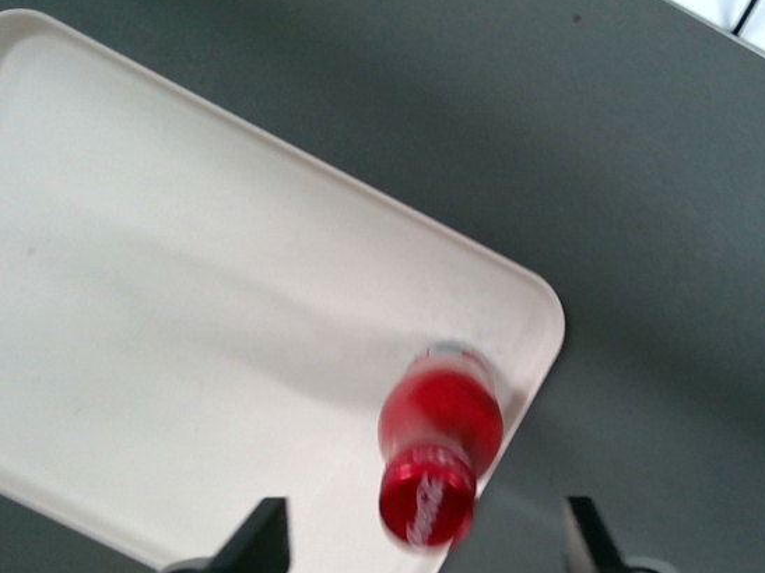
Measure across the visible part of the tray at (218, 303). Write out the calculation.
Physical size ≈ 27.4 cm
Edge pixels: (92, 535), (296, 150)
Size in pixels = √((296 − 92)² + (535 − 150)²) = 436 px
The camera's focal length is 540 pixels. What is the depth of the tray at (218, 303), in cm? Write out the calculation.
Depth = focal length × physical size / size in pixels = 540 × 27.4 / 436 = 33.9 cm
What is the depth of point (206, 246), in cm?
32.5
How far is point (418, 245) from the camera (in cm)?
32.6
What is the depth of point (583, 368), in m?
0.335
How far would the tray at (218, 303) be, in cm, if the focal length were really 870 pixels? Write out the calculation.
Depth = focal length × physical size / size in pixels = 870 × 27.4 / 436 = 54.7 cm
